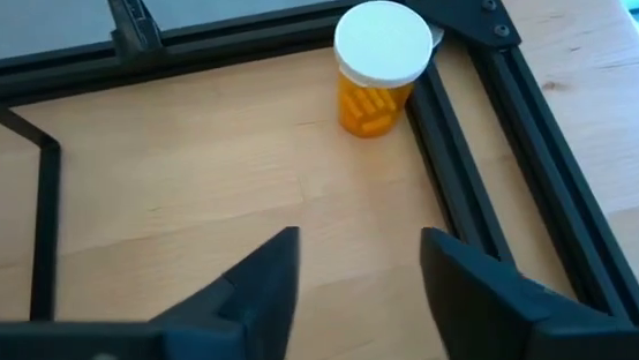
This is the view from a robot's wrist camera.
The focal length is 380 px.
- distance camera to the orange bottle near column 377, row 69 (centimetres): 16
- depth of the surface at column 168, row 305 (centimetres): 19
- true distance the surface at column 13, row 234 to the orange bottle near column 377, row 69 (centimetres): 21
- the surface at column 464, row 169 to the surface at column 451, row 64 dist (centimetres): 9
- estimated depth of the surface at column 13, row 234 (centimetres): 21
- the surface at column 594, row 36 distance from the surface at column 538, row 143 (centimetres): 12
